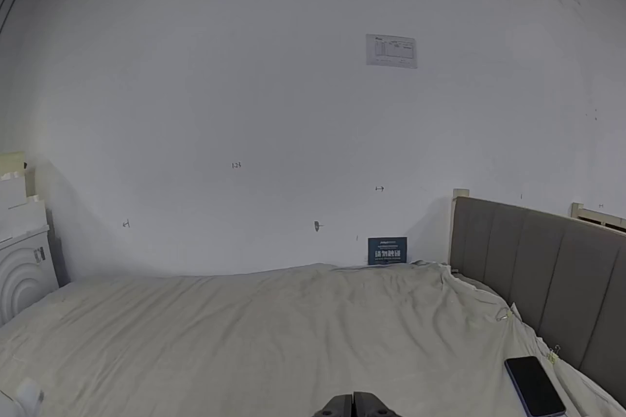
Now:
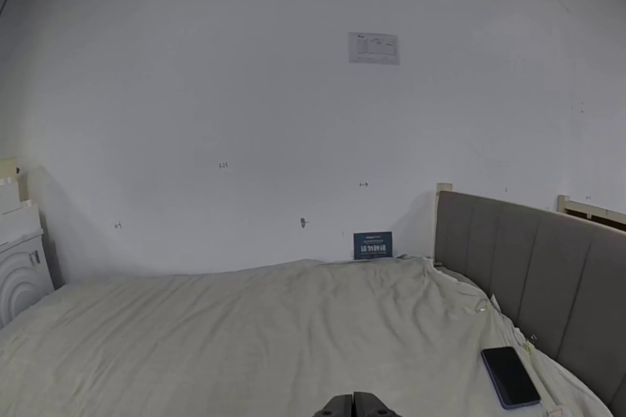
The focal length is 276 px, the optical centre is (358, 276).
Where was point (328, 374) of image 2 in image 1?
[349, 383]
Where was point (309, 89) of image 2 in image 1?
[326, 90]
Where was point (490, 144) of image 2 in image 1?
[506, 151]
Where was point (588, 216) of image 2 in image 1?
[603, 224]
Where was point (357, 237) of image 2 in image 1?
[371, 241]
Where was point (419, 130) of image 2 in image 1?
[436, 134]
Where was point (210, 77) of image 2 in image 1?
[225, 75]
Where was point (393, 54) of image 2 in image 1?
[410, 57]
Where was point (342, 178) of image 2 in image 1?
[358, 181]
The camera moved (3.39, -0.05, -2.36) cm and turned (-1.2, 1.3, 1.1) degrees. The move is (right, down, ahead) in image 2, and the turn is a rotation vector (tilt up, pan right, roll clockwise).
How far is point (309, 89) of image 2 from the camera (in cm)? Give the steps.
Same point in image 1: (326, 90)
Lens distortion: too large to triangulate
Depth ≈ 97.9 cm
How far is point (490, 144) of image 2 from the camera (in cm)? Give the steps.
Same point in image 1: (506, 151)
Lens distortion: too large to triangulate
Depth ≈ 115.6 cm
